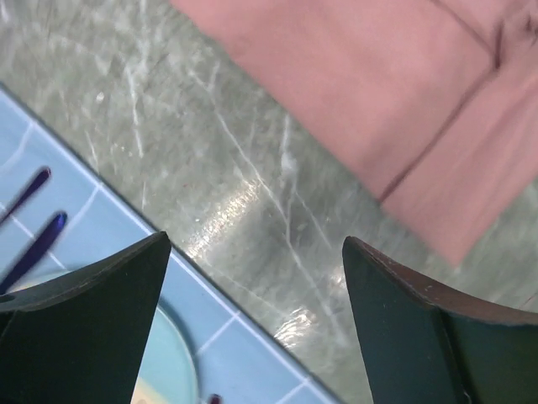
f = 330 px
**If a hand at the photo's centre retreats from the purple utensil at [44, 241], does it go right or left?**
right

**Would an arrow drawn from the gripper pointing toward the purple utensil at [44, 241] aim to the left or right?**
left

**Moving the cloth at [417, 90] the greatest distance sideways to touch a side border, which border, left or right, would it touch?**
left

